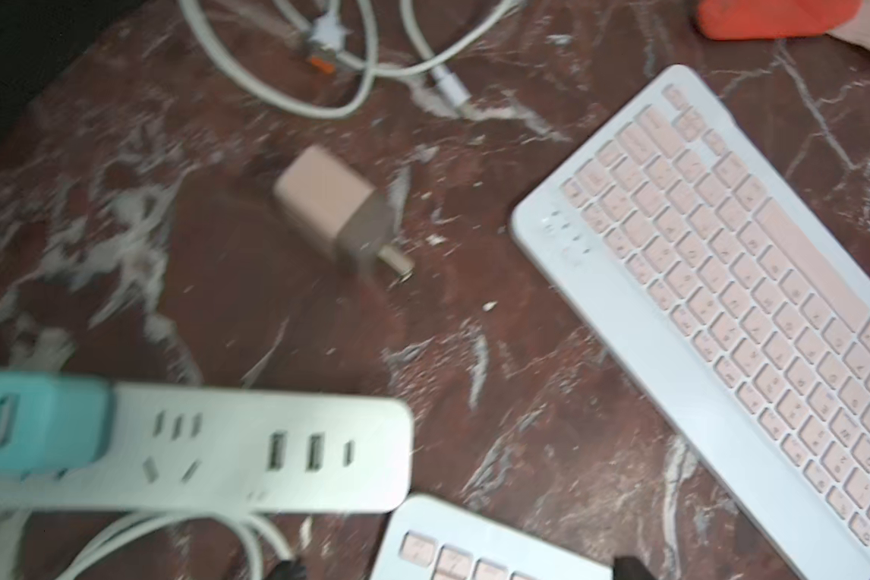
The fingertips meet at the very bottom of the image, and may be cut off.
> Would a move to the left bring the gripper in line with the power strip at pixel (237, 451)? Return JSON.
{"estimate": true}
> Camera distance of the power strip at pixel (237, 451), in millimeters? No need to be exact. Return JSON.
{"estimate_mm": 191}
